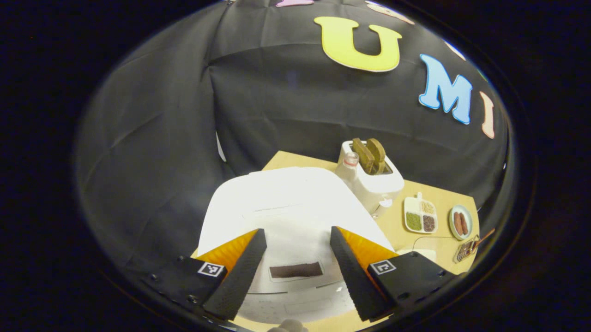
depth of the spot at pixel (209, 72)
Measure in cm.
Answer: Maybe 50.7 centimeters.
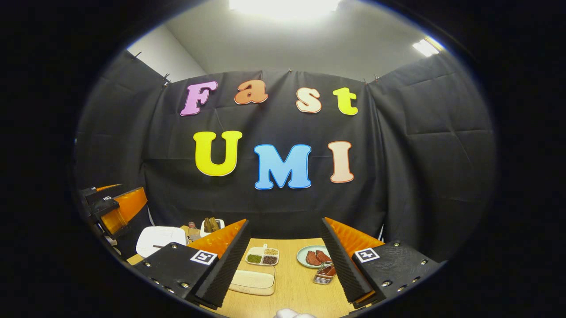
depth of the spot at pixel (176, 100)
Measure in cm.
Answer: Maybe 77.0 centimeters.
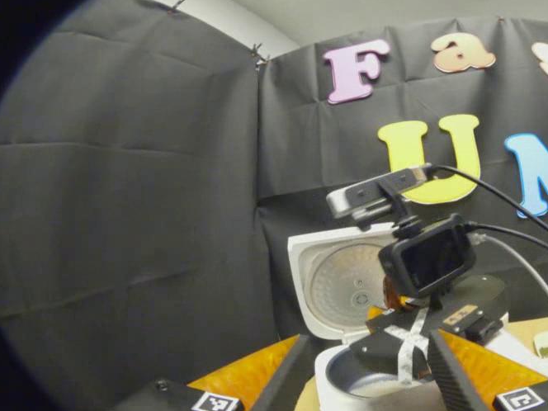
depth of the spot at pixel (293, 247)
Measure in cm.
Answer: Maybe 46.9 centimeters.
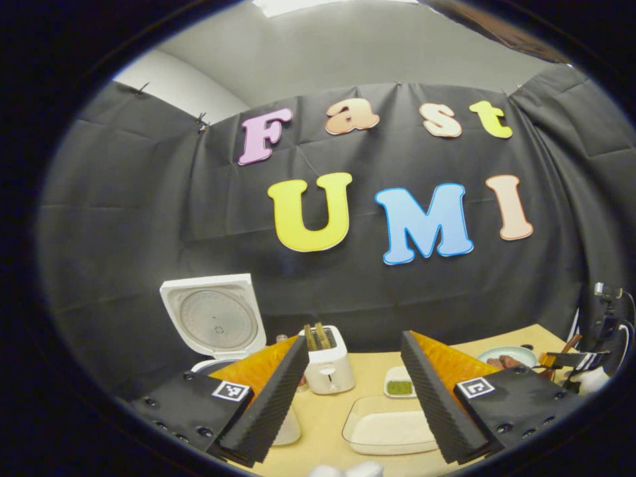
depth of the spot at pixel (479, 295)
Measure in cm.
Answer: Maybe 68.0 centimeters.
